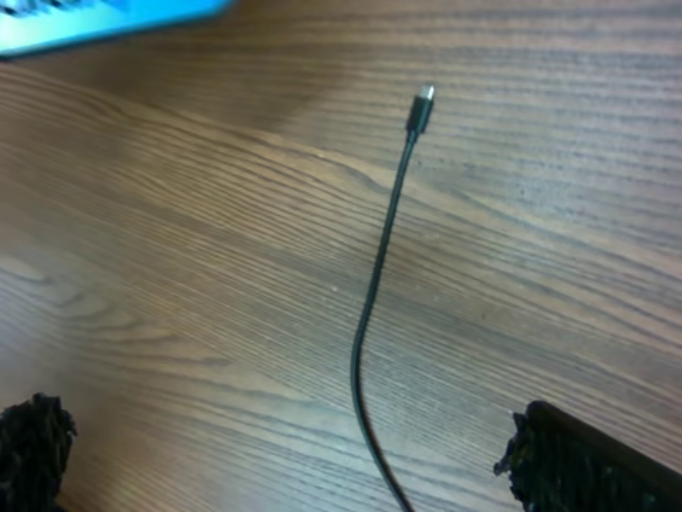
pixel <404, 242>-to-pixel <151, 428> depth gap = 6.7 cm.
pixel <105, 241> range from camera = 35.3 cm.
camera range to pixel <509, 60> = 26.7 cm.
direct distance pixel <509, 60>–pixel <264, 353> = 24.1 cm.
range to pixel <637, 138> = 25.6 cm.
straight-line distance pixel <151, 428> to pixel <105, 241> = 15.6 cm.
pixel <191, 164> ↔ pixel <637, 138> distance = 27.4 cm.
